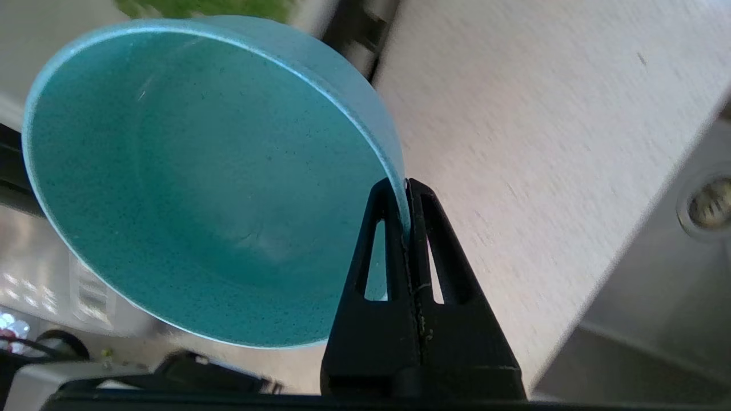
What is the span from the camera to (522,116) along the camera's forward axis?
356 mm

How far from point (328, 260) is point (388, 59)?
0.251 meters

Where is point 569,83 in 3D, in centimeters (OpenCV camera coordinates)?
(19.2, -11.8, 34.5)

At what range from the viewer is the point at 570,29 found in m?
0.337

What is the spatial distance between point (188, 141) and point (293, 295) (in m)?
0.080

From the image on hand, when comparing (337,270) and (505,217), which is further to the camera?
(505,217)

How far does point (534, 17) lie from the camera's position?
0.339 m

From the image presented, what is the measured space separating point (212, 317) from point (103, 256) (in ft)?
0.153

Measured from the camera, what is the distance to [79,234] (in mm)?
130

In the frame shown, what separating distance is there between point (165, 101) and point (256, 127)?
0.114ft

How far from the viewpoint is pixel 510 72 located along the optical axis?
0.348 m

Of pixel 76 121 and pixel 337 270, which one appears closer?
pixel 76 121

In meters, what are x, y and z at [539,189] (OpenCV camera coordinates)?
(0.174, -0.018, 0.370)

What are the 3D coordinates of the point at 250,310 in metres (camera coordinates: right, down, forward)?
(-0.051, 0.045, 0.160)

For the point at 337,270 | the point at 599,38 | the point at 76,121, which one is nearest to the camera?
the point at 76,121

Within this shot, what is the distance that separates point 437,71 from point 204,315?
300mm

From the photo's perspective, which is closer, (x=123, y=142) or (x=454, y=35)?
(x=123, y=142)

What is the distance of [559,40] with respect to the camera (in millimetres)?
339

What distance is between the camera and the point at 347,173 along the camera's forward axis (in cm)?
16.0

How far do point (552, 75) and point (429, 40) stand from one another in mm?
121

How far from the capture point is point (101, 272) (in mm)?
134

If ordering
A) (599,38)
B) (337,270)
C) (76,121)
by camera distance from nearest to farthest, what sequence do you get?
(76,121)
(337,270)
(599,38)

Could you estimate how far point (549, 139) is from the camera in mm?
358
